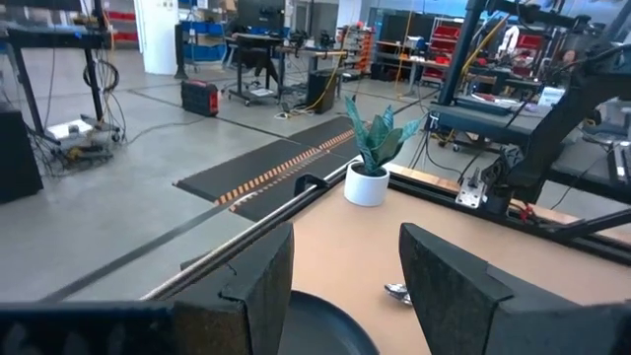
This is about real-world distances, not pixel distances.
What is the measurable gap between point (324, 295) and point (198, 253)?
1545 mm

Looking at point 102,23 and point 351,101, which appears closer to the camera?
point 351,101

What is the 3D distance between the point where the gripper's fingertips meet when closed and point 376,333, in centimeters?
37.5

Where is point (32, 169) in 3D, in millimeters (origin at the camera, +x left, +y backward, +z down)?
(1979, -2183, -79)

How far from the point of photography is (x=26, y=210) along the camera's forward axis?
6.764ft

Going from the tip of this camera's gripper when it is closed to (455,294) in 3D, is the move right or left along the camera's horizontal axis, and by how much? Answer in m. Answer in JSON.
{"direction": "right", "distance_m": 0.020}

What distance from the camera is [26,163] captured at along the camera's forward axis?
7.036 feet

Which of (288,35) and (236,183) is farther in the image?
(288,35)

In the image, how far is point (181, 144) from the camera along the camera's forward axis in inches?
127.58

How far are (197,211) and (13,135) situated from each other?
1256mm

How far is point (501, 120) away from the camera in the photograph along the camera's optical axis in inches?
41.33

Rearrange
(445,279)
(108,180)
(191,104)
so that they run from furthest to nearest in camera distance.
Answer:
1. (191,104)
2. (108,180)
3. (445,279)

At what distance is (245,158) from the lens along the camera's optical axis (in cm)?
305.5

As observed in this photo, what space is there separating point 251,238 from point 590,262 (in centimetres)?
65.1

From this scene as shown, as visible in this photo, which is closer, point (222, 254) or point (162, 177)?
point (222, 254)

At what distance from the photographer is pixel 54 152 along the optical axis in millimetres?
2729

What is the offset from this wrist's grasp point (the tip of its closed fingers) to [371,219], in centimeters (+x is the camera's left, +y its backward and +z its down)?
(-10.3, -57.7, 6.4)

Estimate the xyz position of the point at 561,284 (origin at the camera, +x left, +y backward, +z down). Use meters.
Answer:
(-0.423, -0.550, 0.181)

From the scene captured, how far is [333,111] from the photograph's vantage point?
481.6 centimetres

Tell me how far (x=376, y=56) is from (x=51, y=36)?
453.5 centimetres

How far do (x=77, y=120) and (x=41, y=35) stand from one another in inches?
31.73

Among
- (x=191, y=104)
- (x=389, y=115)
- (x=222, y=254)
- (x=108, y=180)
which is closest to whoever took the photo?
(x=222, y=254)

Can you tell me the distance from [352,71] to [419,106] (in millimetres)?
1371

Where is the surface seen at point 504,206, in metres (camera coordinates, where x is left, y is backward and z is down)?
(-0.421, -0.719, 0.059)

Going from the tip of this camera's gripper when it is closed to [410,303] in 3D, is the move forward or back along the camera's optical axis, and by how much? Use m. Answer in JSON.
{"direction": "forward", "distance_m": 0.365}

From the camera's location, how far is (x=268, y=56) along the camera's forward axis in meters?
4.81

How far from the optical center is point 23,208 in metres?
2.08
